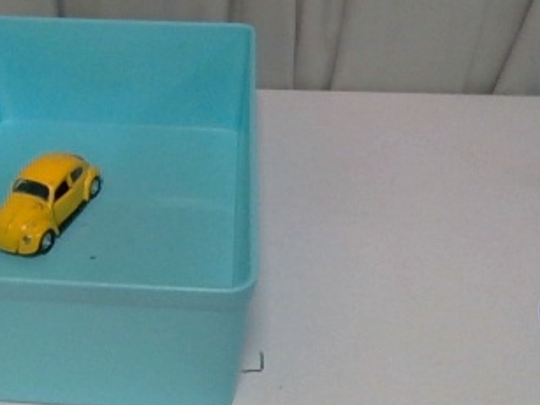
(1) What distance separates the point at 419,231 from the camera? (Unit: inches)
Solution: 21.4 inches
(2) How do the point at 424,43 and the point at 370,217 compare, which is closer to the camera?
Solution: The point at 370,217
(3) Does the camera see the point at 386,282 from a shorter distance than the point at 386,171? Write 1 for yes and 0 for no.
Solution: 1
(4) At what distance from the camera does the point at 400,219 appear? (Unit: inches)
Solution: 21.8 inches
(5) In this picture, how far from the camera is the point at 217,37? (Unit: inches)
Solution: 22.2 inches
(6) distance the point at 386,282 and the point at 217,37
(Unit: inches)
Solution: 9.2 inches
